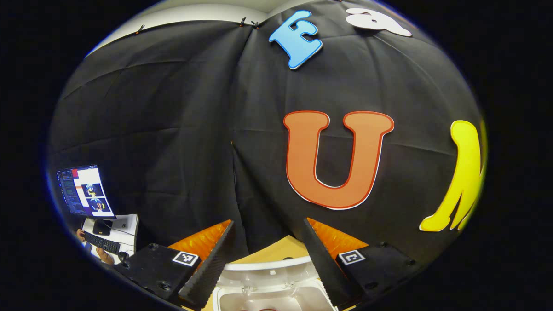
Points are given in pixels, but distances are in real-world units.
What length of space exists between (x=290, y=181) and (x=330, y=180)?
12.8cm

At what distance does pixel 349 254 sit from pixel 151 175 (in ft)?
2.443

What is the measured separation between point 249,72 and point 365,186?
597 millimetres

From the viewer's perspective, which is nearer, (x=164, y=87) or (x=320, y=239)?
(x=320, y=239)

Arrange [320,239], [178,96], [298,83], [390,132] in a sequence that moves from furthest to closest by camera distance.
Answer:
[178,96], [298,83], [390,132], [320,239]

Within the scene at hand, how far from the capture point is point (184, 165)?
530mm

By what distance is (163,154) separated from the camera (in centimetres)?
48.6

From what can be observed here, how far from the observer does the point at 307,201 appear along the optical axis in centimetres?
41.0

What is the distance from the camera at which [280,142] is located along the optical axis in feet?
1.513

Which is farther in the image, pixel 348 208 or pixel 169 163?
pixel 169 163

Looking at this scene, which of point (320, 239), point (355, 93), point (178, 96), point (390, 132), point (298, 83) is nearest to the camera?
point (320, 239)

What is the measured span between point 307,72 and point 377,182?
39.1cm

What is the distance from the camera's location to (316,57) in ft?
1.124

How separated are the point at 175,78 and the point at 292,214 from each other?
2.476 feet

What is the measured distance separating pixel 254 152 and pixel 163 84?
20.30 inches

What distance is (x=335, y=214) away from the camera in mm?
349

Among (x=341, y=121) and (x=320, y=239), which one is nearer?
(x=320, y=239)

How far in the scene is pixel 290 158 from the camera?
17.33 inches

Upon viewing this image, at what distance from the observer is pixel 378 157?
10.59 inches

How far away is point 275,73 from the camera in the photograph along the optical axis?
452 millimetres

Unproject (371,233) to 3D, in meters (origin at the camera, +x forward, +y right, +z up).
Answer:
(0.269, 0.250, -0.224)

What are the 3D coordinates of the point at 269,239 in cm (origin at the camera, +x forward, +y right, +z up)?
(62.8, -3.0, -47.4)

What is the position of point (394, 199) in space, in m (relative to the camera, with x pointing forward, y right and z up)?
(0.239, 0.269, -0.108)
